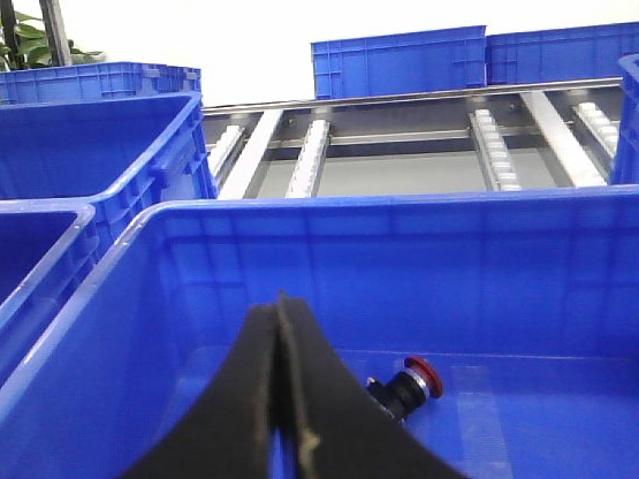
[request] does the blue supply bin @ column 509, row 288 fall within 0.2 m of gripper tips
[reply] no
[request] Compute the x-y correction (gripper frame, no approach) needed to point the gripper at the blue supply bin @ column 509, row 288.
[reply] right: 0.193 m, then down: 0.169 m
